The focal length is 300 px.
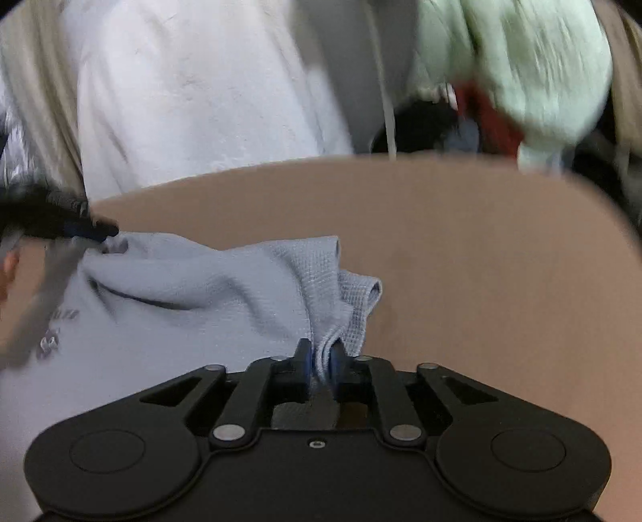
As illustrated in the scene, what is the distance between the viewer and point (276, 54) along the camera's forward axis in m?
0.452

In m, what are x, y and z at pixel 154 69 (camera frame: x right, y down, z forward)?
(-0.354, -0.464, 0.476)

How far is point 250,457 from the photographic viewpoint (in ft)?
0.164

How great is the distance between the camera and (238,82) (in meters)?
0.483

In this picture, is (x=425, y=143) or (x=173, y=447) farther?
(x=425, y=143)

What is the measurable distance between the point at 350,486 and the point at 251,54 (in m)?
0.634

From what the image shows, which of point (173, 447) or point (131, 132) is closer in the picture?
point (173, 447)

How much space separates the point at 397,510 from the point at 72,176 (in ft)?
4.656

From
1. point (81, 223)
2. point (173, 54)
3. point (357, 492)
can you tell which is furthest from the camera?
point (173, 54)

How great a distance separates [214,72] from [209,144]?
0.522ft

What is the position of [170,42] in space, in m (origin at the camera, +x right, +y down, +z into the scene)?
(-0.312, -0.515, 0.446)

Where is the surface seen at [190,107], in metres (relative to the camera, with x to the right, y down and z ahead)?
(-0.258, -0.357, 0.516)

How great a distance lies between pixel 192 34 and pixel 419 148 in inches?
24.07

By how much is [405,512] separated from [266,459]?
0.028m

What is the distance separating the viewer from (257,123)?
1.719 feet

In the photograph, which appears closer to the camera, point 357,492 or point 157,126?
point 357,492

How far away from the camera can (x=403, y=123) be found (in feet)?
2.197

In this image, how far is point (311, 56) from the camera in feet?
1.647

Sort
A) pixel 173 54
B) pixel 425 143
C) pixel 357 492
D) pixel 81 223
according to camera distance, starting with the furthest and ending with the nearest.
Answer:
pixel 425 143, pixel 173 54, pixel 81 223, pixel 357 492

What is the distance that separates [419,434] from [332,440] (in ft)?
0.061

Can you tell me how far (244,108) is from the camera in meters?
0.511

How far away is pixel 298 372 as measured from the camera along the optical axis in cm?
10.0

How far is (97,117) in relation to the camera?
589mm
